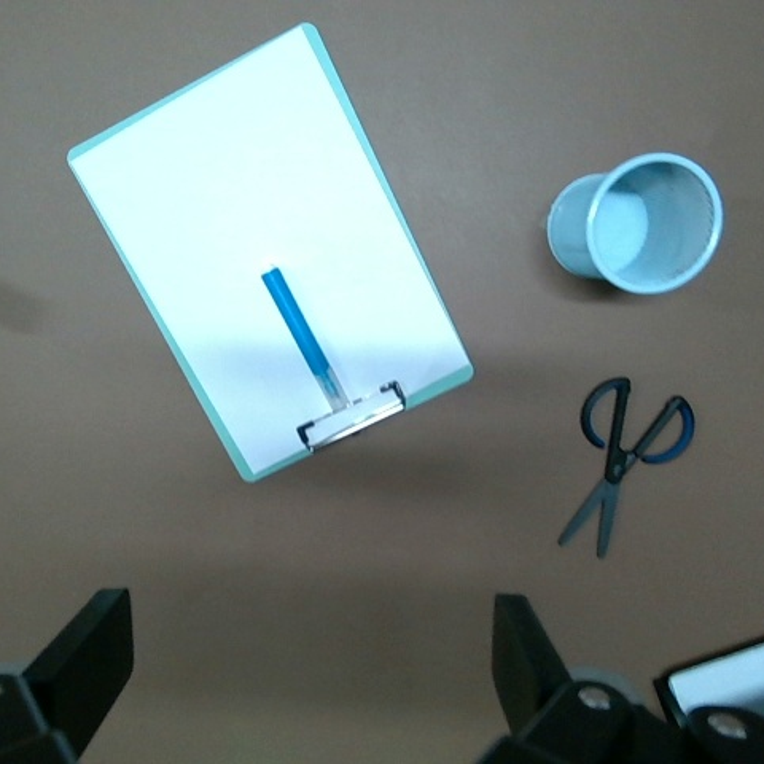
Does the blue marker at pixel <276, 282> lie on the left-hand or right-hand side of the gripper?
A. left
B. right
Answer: A
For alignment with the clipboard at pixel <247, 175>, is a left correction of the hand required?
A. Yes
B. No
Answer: A
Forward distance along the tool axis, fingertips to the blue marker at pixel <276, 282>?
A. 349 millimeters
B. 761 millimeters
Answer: A
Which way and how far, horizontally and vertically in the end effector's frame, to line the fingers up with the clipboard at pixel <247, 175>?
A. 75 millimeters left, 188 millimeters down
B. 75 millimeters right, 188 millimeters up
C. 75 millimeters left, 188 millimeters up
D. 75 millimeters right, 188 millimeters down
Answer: C
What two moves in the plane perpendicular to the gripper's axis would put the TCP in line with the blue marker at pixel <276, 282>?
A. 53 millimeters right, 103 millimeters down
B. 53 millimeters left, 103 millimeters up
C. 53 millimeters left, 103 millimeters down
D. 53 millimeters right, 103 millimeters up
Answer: B
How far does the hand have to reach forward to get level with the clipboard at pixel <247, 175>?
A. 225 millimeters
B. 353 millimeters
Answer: B
